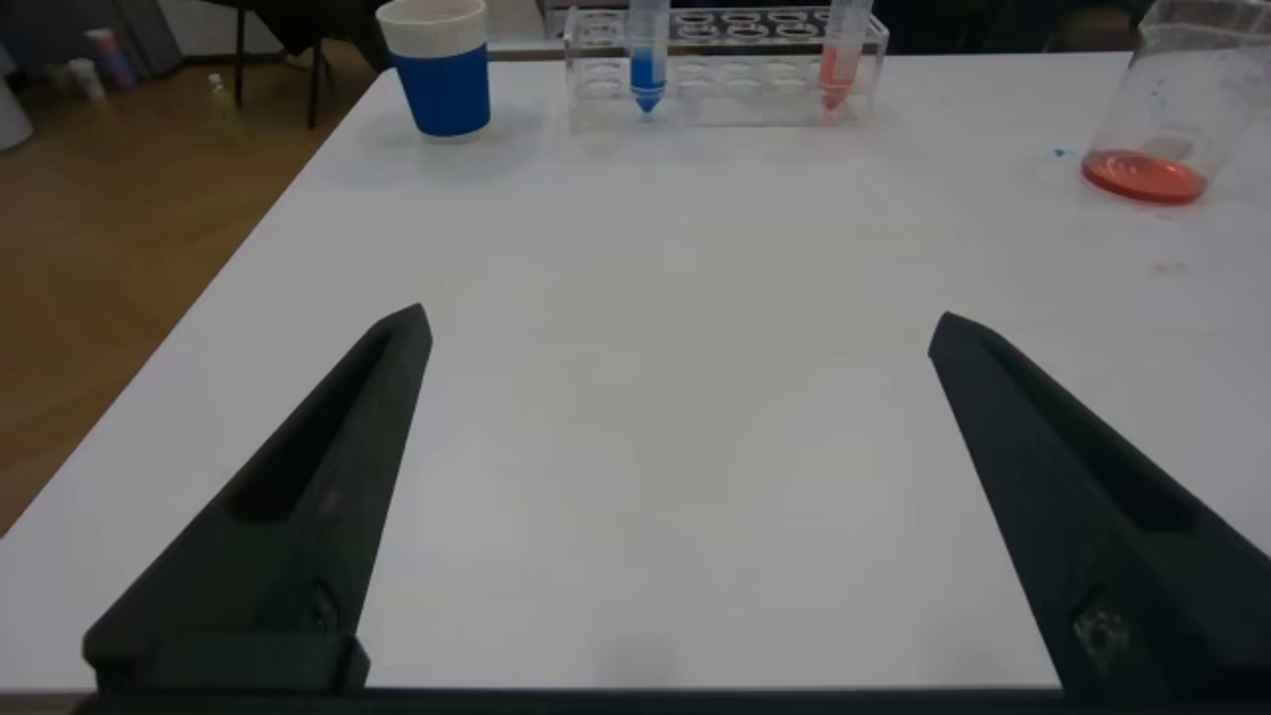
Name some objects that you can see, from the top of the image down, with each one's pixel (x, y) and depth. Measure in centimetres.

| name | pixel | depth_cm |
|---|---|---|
| test tube | [847, 28] | 46.6 |
| blue and white cup | [437, 48] | 44.4 |
| clear plastic tube rack | [749, 66] | 51.4 |
| test tube | [656, 68] | 48.1 |
| white bottle | [84, 72] | 248.3 |
| glass beaker | [1198, 76] | 36.5 |

